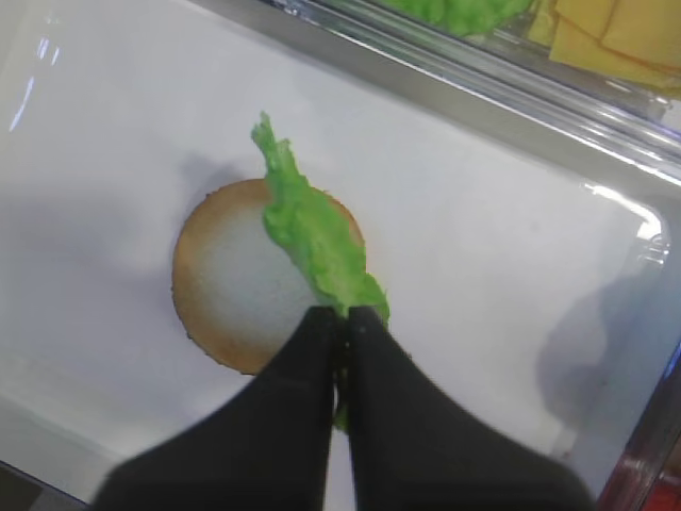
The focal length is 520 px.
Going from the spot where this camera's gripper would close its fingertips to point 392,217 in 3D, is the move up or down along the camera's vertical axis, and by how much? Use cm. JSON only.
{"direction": "up", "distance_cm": 3.6}

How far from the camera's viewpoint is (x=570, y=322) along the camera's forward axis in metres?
0.258

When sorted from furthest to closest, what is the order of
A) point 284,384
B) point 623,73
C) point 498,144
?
point 498,144, point 623,73, point 284,384

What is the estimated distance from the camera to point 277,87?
0.262 m

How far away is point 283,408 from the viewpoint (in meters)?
0.074

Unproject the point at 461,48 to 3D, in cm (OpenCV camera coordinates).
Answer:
(5.1, -8.2, 22.5)

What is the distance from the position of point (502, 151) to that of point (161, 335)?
197mm

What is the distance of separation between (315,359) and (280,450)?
31mm

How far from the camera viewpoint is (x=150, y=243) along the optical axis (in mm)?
269

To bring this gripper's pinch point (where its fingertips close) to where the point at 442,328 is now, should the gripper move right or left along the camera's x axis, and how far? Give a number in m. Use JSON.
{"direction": "right", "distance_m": 0.050}

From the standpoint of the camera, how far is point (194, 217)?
25.0 centimetres

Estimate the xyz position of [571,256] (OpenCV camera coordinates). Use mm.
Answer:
(112, 8, 256)

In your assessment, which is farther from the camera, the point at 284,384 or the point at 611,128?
the point at 611,128

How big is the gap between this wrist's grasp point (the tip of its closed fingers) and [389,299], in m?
0.143

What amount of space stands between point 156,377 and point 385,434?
0.771ft

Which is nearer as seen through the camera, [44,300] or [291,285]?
[291,285]

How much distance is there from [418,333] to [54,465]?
0.194 m

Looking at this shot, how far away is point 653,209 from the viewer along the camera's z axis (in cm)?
25.1

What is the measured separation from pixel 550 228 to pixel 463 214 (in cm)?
4.3

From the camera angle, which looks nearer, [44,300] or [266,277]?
[266,277]

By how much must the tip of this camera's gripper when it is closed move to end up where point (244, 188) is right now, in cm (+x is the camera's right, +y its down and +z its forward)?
(-4.7, -4.9, 12.5)

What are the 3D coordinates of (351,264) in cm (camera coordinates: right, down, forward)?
(0.2, 0.7, 15.4)

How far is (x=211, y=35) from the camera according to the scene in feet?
0.863

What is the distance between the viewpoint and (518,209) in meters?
0.257

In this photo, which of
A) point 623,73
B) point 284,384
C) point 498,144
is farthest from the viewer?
point 498,144

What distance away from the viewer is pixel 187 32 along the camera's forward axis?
0.865 ft

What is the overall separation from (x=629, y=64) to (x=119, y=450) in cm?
30.4
